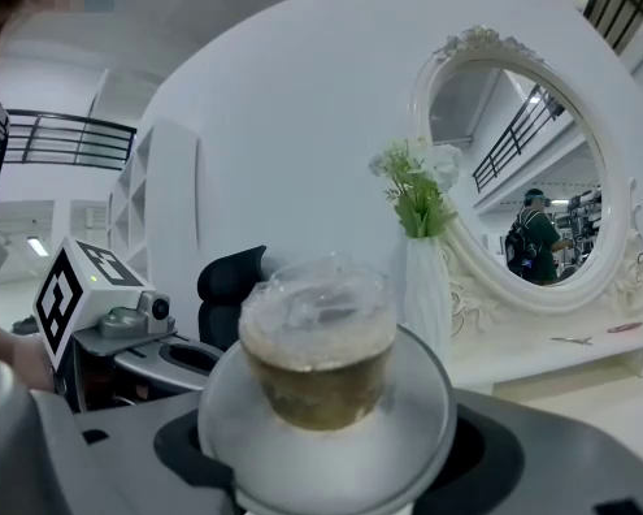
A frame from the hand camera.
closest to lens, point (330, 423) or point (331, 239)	point (330, 423)
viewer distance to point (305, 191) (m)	0.585
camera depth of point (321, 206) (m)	0.558
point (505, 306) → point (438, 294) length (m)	0.186
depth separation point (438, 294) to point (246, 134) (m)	0.470
